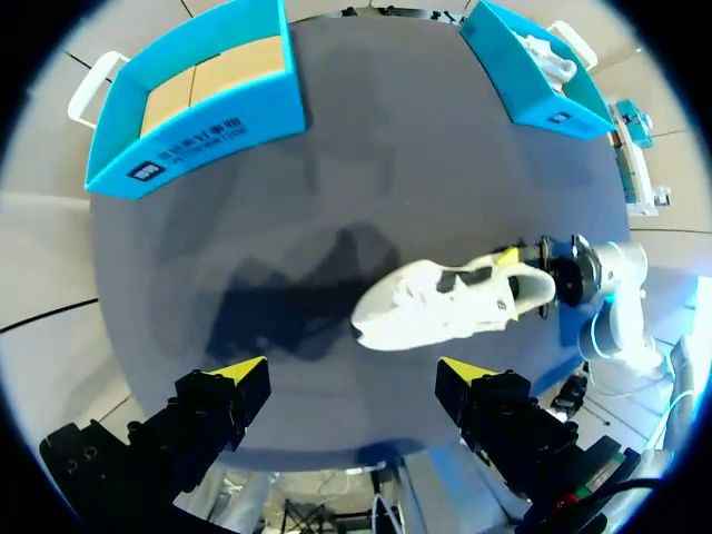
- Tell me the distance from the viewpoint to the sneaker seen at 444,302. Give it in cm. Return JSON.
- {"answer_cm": 26.4}
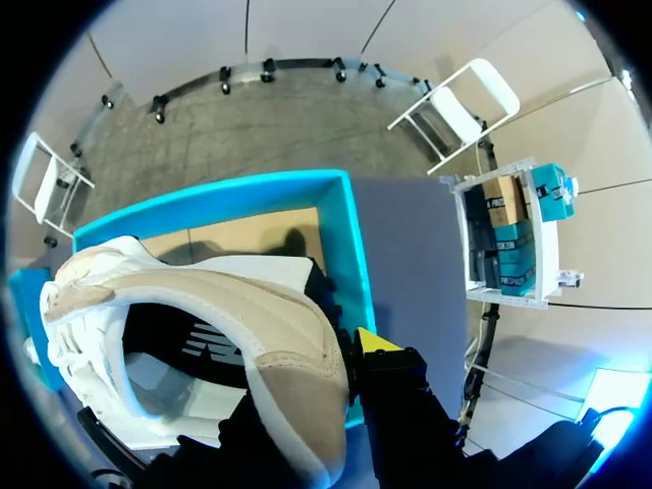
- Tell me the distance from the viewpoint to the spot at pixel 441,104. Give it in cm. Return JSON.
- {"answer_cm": 93.8}
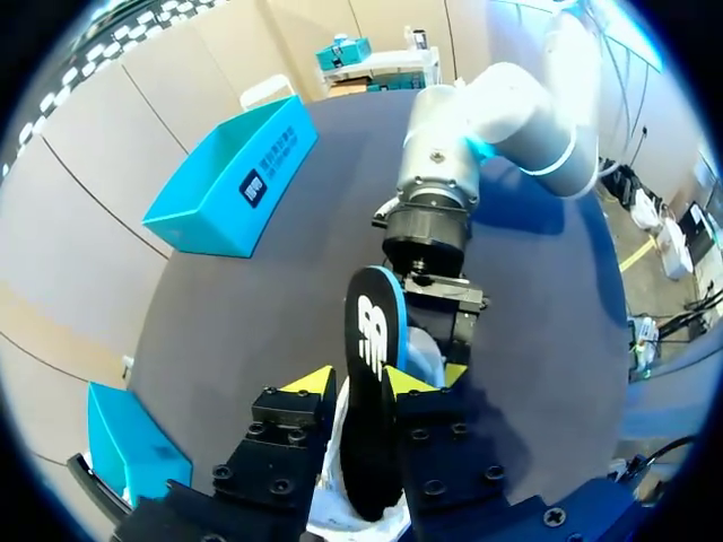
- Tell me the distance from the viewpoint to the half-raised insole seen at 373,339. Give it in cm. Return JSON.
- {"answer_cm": 13.5}
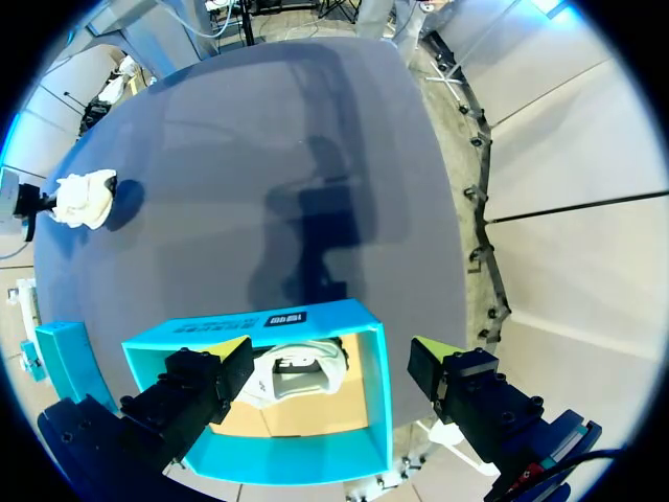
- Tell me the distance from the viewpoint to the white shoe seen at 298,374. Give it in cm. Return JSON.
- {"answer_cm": 30.5}
